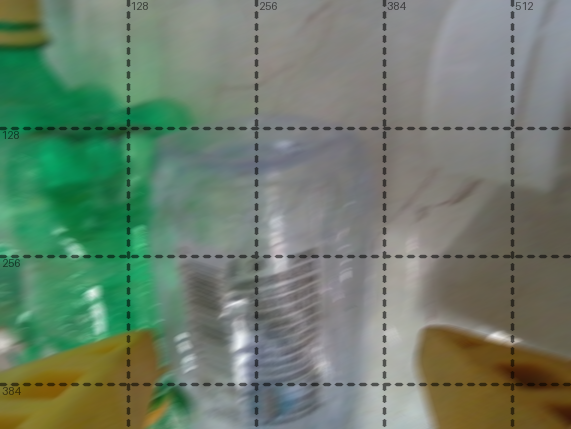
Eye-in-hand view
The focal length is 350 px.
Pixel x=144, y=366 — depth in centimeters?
8.5
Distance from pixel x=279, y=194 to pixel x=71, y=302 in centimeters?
7.5
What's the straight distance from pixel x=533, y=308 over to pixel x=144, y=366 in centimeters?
9.5
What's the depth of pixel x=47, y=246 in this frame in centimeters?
9.4
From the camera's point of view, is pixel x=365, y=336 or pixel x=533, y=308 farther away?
pixel x=365, y=336
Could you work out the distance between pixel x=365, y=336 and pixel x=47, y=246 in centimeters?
9.8
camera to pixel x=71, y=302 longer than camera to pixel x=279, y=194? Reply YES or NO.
YES
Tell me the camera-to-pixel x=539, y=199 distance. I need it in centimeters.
7.4
